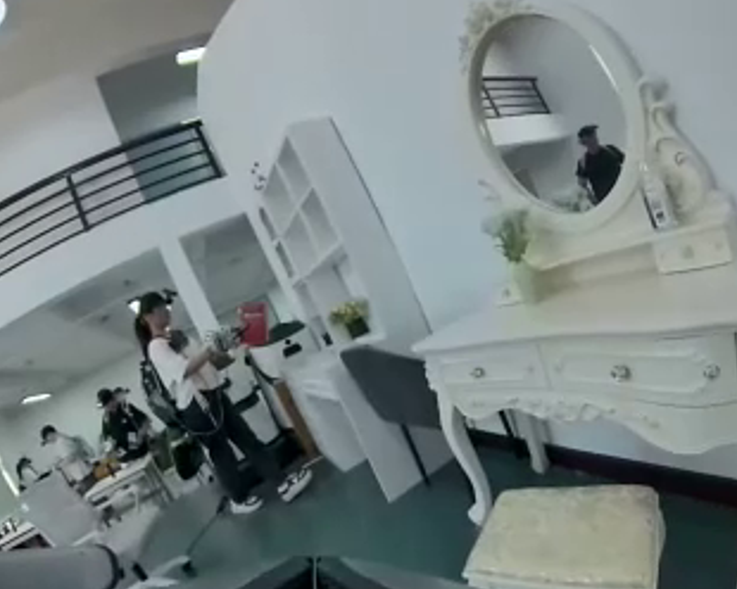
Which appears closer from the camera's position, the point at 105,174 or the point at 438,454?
the point at 438,454

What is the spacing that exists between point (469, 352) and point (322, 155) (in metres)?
1.267

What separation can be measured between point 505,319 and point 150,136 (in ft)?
13.698

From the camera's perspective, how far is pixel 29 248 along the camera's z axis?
106.15 inches

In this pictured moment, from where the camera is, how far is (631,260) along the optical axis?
811 mm

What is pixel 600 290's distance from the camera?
0.817 metres

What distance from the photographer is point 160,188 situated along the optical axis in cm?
349.8

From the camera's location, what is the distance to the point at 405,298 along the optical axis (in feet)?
5.820

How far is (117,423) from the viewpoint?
124.18 inches

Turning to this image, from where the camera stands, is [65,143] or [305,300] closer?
[305,300]

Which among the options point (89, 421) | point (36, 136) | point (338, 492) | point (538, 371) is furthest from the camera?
point (89, 421)

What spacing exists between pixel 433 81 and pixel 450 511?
64.18 inches

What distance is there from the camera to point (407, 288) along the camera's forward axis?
1.786 meters

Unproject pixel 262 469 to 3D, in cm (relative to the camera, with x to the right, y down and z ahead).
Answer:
(-77.9, 127.9, 235.7)

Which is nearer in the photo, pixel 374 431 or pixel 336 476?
pixel 374 431

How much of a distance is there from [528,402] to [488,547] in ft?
1.205

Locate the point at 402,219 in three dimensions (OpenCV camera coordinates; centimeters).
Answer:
(15.6, -33.9, 166.2)

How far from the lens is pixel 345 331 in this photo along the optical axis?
90.06 inches

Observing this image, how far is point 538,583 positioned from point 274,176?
85.96 inches

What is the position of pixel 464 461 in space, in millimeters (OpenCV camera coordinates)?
(347, 564, 1138)

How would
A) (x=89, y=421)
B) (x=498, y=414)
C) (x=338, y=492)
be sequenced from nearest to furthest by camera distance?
(x=498, y=414) → (x=338, y=492) → (x=89, y=421)

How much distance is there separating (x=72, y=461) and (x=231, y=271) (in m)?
3.372

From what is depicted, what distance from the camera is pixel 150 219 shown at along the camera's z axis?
3.286 meters
